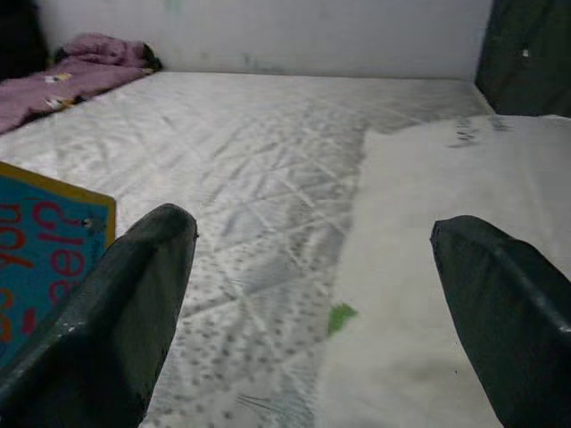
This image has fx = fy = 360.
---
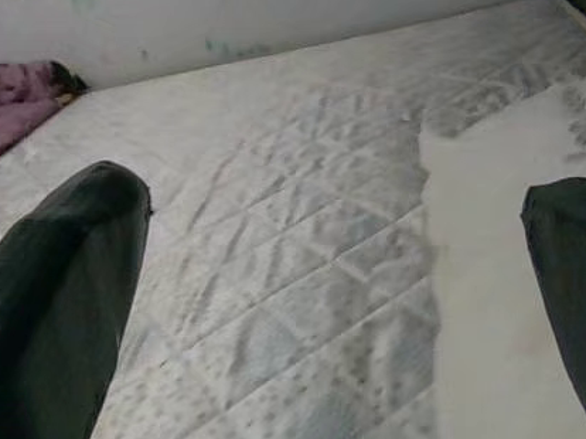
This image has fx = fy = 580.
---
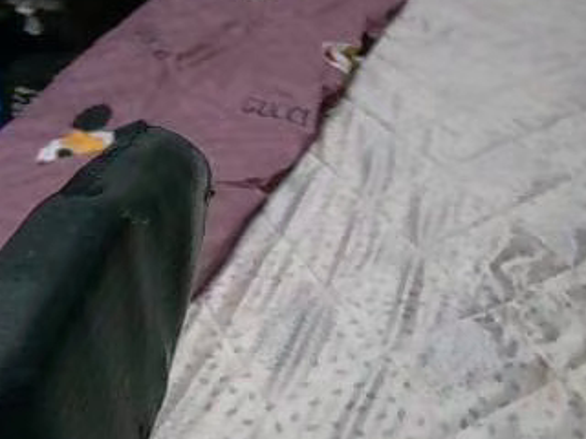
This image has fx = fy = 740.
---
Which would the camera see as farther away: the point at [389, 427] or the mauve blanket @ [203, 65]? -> mauve blanket @ [203, 65]
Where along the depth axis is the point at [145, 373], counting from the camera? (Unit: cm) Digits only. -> 8.6
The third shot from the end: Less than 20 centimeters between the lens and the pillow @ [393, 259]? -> No
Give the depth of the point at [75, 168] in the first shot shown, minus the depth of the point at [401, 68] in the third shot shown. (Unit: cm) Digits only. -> -18.9
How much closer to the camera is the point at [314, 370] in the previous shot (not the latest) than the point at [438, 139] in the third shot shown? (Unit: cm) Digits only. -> 30.7
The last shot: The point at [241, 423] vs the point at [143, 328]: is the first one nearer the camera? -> No
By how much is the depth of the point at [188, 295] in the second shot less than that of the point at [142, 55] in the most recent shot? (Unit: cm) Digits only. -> 42.2
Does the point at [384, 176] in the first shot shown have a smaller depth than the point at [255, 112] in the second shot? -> Yes
